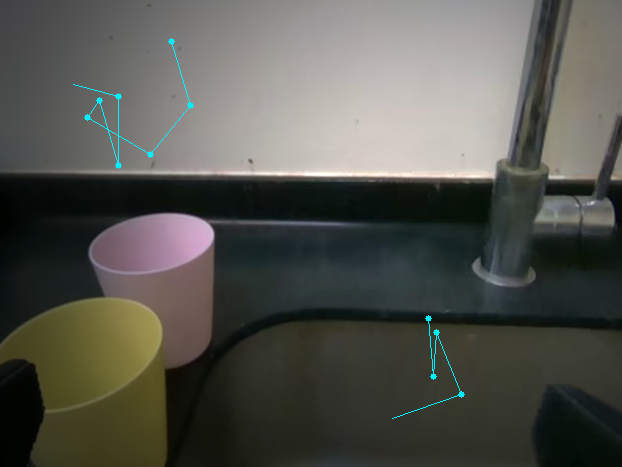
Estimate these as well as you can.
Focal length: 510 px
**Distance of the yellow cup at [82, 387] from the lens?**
26.6 cm

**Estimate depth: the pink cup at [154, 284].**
29.2 cm

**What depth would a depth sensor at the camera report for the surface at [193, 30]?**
44.3 cm

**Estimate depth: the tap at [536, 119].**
36.0 cm

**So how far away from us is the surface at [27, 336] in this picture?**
24.2 cm

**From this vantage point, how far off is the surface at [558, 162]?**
49.2 cm

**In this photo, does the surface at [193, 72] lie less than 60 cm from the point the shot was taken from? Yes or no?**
yes

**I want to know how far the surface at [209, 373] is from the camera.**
33.6 cm

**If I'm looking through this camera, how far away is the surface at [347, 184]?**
48.9 cm

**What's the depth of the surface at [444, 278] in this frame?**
42.5 cm

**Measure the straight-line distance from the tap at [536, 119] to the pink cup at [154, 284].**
27.7 cm

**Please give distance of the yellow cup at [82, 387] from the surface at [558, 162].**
44.5 cm

